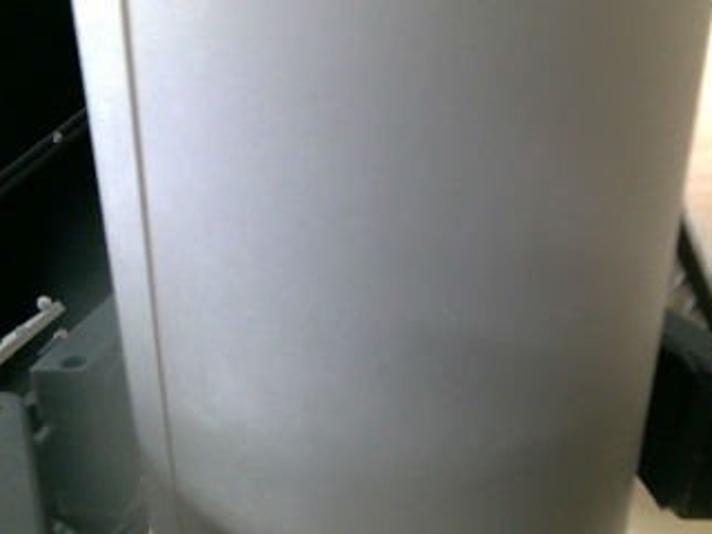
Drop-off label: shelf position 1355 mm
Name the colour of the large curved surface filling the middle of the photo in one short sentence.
It is a silvery grey.
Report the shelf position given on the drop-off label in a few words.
1355 mm
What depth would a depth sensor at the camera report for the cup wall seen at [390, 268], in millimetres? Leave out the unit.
48
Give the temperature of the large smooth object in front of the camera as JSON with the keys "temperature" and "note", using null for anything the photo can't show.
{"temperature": null, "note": "The photo can't show how warm or cold the object is."}
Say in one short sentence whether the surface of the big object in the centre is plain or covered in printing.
It is plain, with no printing visible.
